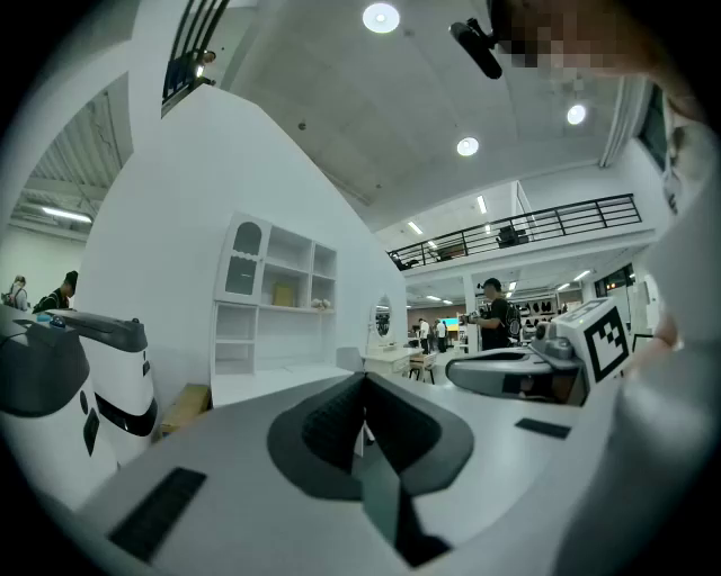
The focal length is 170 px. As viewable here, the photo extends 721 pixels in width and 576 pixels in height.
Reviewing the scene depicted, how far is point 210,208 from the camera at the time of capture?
1.00 metres

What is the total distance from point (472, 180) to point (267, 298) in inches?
237.78

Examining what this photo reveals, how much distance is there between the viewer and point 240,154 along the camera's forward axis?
3.848 ft

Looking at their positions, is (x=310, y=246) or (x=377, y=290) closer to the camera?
(x=310, y=246)

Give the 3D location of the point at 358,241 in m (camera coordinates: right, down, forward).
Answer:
(-0.031, -0.666, 2.260)

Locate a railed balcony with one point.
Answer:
[530,224]

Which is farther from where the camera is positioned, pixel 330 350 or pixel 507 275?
pixel 507 275

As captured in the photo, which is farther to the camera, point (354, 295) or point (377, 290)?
point (377, 290)

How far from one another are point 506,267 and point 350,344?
381.4cm

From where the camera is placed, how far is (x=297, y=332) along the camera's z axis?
1487 mm

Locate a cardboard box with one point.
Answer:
(186, 407)

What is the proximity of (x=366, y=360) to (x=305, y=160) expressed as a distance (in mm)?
2586

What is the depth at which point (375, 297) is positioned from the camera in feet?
7.71

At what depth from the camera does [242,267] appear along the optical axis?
992 mm

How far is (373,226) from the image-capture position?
20.304 ft

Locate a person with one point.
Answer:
(493,315)

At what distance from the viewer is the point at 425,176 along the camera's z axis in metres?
4.46

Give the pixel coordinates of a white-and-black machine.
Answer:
(107,383)

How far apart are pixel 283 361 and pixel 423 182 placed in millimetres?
5775

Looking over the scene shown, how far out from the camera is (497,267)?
3295mm

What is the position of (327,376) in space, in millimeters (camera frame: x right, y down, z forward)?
(-251, 644, 1174)
